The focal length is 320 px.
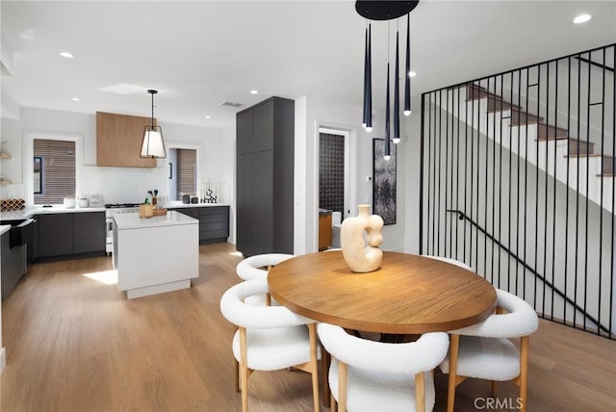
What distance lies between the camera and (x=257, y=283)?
1875mm

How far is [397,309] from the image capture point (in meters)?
1.38

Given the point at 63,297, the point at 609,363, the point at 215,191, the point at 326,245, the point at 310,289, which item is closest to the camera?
the point at 310,289

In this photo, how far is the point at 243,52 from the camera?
9.67ft

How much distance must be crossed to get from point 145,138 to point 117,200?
7.99ft

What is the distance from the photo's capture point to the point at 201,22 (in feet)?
7.89

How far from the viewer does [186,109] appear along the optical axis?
515 centimetres

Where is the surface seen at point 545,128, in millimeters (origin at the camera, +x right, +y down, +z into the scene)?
(2502, -817, 3324)

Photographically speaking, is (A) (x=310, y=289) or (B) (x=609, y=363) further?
(B) (x=609, y=363)

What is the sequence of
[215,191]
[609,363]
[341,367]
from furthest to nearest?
[215,191], [609,363], [341,367]

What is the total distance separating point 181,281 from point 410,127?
4399 millimetres

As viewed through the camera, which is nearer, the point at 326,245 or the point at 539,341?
the point at 539,341

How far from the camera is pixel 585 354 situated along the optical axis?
2334 mm

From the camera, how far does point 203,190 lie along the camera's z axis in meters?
6.88

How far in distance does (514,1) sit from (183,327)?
355 cm

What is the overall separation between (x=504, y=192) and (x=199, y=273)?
4.35 m

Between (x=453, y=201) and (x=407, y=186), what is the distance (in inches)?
36.7

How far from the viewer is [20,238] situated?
11.6 feet

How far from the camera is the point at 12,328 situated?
8.85 feet

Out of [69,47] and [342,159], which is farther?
[342,159]

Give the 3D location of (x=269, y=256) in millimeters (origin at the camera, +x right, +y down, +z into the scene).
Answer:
(-300, 398, 2484)

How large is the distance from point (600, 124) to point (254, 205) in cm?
436

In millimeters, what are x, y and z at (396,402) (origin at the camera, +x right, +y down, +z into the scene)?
(340, 760, 1217)
